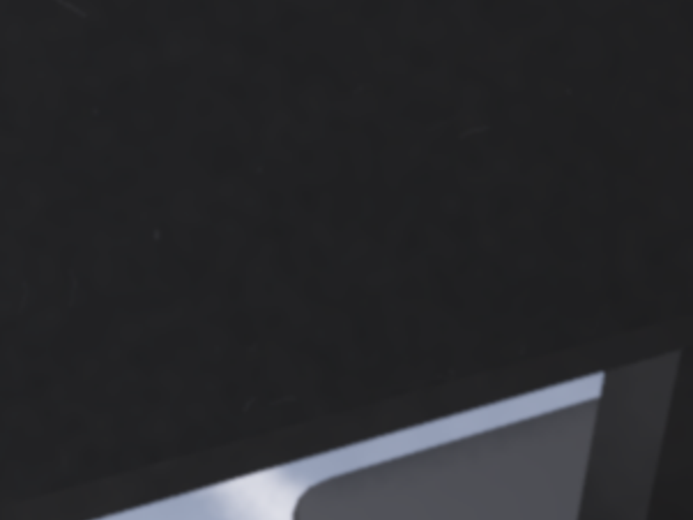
Question: distance camera the spot at pixel (206, 399)
A. 29cm
B. 58cm
Answer: A

Question: What is the direct line distance between the spot at pixel (544, 468) and the spot at pixel (503, 390)?
A. 6cm
B. 3cm
C. 14cm
D. 29cm
Answer: C

Question: How do the spot at pixel (567, 403) and the spot at pixel (620, 383) compare, which is closer to the camera?
A. the spot at pixel (620, 383)
B. the spot at pixel (567, 403)
Answer: A

Question: does the spot at pixel (503, 390) sit closer to the lens than the spot at pixel (367, 459) does
A. Yes
B. No
Answer: A

